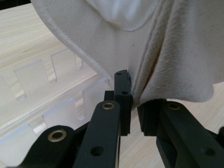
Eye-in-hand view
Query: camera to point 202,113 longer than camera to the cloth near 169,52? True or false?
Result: true
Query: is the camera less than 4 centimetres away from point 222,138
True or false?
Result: false
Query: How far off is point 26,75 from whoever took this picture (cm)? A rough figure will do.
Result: 17 centimetres or so.
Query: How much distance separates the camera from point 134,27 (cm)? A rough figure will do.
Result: The camera is 10 centimetres from point 134,27.
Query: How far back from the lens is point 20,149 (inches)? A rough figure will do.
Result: About 5 inches from the camera.
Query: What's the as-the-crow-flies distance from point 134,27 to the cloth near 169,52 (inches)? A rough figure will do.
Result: Somewhere around 2 inches.
